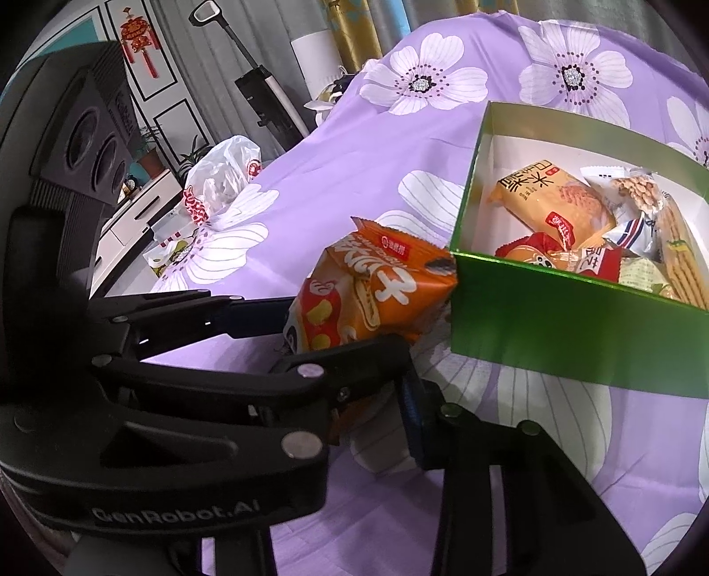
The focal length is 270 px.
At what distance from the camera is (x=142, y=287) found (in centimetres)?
131.0

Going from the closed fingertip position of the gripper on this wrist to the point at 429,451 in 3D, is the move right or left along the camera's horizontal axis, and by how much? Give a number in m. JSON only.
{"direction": "right", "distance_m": 0.020}

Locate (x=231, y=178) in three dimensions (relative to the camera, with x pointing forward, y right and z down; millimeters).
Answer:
(599, -317, -282)

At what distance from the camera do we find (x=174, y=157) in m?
1.582

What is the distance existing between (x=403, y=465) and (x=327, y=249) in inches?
3.96

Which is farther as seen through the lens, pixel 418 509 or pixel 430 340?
pixel 430 340

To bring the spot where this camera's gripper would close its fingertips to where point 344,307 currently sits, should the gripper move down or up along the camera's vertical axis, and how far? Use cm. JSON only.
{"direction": "up", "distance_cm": 3.0}

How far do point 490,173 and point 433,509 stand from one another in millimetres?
222

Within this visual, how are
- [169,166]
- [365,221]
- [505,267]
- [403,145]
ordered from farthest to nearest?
[169,166], [403,145], [365,221], [505,267]

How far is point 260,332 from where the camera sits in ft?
0.421

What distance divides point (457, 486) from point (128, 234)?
6.700 feet

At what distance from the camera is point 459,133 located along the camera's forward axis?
0.264 metres

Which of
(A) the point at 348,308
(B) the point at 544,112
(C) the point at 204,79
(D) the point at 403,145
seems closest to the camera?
(A) the point at 348,308

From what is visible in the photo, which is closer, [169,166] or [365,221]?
[365,221]

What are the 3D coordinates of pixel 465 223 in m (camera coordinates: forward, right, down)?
(0.090, 0.039, -0.023)

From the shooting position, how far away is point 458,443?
0.061 meters

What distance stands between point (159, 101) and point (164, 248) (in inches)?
70.32

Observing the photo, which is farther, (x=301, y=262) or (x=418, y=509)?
(x=301, y=262)

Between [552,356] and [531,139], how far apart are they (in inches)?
7.70

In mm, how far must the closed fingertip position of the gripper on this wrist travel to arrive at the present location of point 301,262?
97

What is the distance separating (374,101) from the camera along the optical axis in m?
0.379

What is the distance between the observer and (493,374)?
0.114 meters

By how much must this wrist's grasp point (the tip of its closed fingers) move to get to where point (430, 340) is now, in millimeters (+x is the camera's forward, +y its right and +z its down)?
(6, 37, -10)

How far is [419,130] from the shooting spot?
29.6 cm

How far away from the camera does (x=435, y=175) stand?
221 mm

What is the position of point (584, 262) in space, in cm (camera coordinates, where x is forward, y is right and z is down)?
(10.2, 11.7, -1.4)

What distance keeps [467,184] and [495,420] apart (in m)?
0.103
